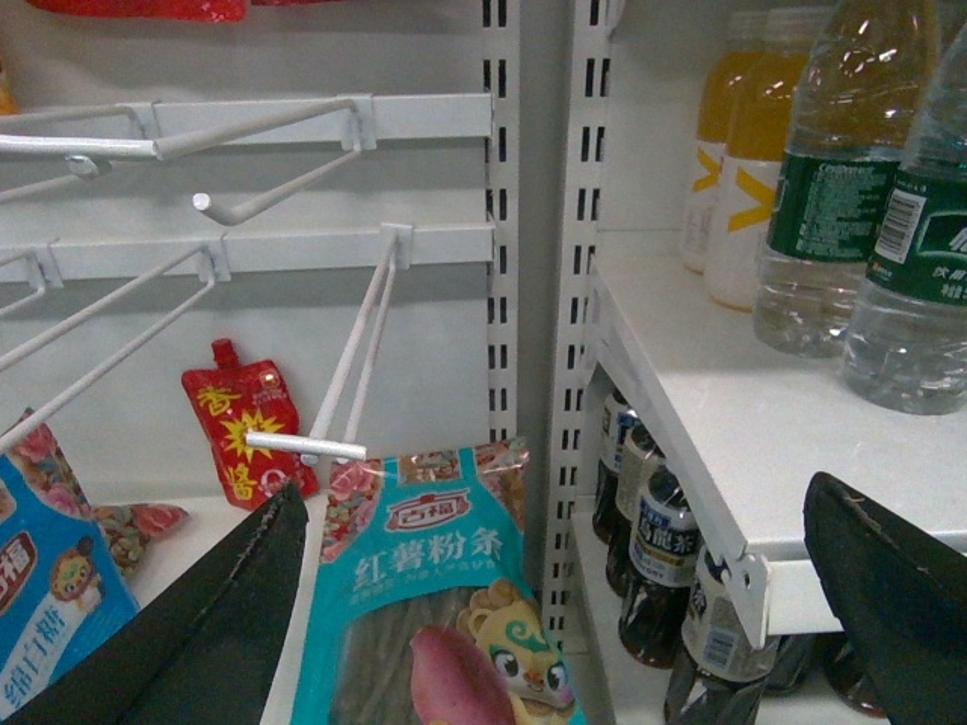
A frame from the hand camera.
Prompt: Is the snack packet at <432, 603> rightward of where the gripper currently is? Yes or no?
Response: No

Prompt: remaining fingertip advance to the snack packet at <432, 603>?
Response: 22.4 cm

